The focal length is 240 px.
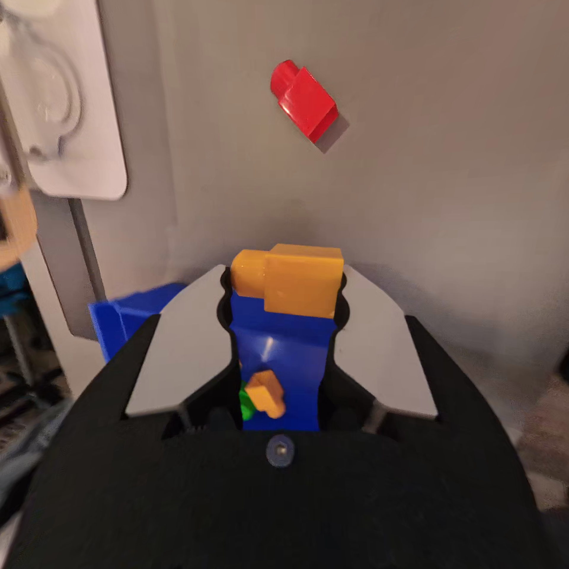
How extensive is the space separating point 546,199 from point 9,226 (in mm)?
438

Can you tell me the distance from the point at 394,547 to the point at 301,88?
0.812 feet

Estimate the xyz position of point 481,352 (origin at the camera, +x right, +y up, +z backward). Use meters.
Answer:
(0.205, -0.071, -0.248)

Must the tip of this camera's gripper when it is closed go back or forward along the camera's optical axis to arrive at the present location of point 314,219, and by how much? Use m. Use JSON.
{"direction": "forward", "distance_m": 0.107}

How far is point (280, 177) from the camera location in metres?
0.246

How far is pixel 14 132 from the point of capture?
324mm

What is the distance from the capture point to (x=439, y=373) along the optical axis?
0.069 metres

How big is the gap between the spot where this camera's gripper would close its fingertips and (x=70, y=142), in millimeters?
354

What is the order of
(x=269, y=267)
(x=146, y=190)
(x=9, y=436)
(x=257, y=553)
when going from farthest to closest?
(x=9, y=436) > (x=146, y=190) > (x=269, y=267) > (x=257, y=553)

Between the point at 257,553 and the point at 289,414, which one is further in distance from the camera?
the point at 289,414

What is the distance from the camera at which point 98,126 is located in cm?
28.2

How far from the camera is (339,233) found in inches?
9.78

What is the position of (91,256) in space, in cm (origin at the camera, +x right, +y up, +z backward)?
(-29.3, 4.3, -36.3)

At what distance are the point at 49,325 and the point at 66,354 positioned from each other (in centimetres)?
6.7

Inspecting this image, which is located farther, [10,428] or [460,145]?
[10,428]

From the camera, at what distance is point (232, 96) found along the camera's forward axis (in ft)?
0.766

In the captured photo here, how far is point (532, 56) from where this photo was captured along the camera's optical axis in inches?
6.67

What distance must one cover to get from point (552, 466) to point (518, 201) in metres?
1.484

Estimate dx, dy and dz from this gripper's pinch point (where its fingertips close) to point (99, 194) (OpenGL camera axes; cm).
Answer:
(-24.3, 10.8, -17.1)

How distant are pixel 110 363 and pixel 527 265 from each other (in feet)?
0.997

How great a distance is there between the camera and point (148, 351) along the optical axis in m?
0.075

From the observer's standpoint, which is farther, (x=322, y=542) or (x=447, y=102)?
(x=447, y=102)

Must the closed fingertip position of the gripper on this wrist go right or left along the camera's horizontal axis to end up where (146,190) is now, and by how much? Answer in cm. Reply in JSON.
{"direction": "left", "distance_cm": 17.1}

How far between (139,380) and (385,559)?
6.5cm

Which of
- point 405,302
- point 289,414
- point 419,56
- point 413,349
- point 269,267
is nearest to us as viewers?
point 413,349

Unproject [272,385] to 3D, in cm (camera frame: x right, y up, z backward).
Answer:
(-1.6, -13.5, -32.0)

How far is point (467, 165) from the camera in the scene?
7.88 inches
